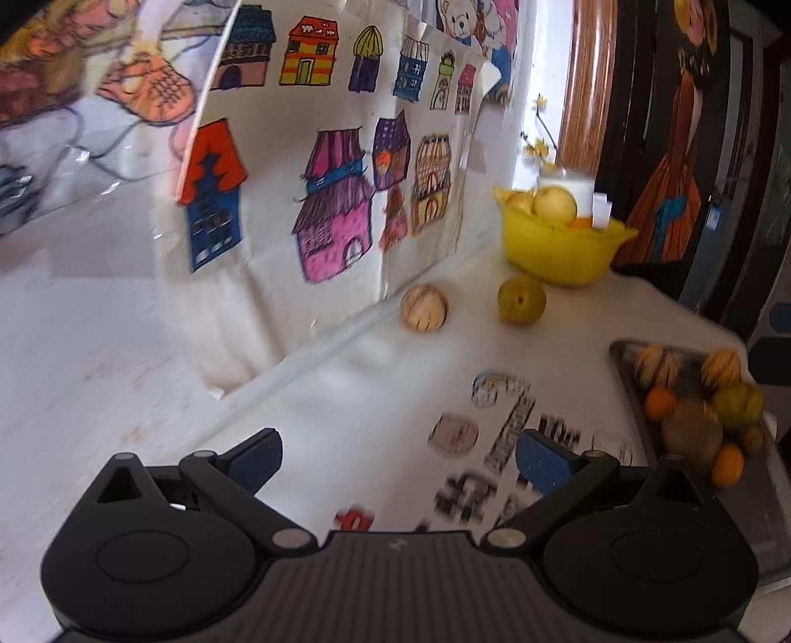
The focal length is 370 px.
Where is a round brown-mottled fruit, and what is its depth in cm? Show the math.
Position in the image: (424, 304)
Edge pixels: (400, 308), (448, 308)
Size in pixels = 448 - 400 = 48 px
Real size ≈ 4.6 cm
Distance = focal length * real size / size in pixels = 370 * 4.6 / 48 = 35.5 cm
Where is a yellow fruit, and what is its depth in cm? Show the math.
Position in the image: (520, 296)
Edge pixels: (521, 275), (521, 324)
Size in pixels = 324 - 275 = 49 px
Real size ≈ 5.1 cm
Distance = focal length * real size / size in pixels = 370 * 5.1 / 49 = 38.5 cm
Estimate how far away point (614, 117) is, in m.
0.56
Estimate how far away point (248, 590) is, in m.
0.05
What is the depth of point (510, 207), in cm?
44.3
